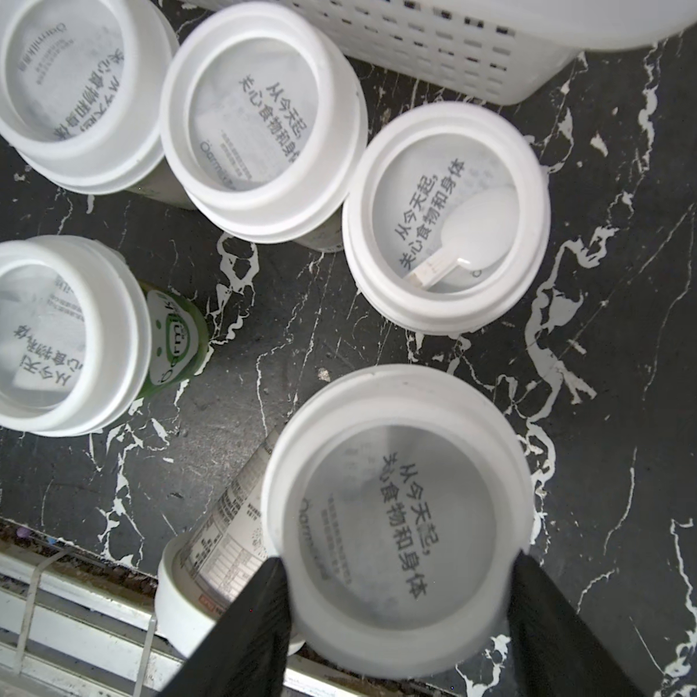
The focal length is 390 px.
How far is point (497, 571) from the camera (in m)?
0.09
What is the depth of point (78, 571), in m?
0.23
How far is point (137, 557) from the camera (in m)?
0.22
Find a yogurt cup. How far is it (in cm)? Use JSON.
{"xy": [263, 103], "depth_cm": 13.7}
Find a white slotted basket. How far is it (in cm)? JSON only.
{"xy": [422, 39], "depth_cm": 15.3}
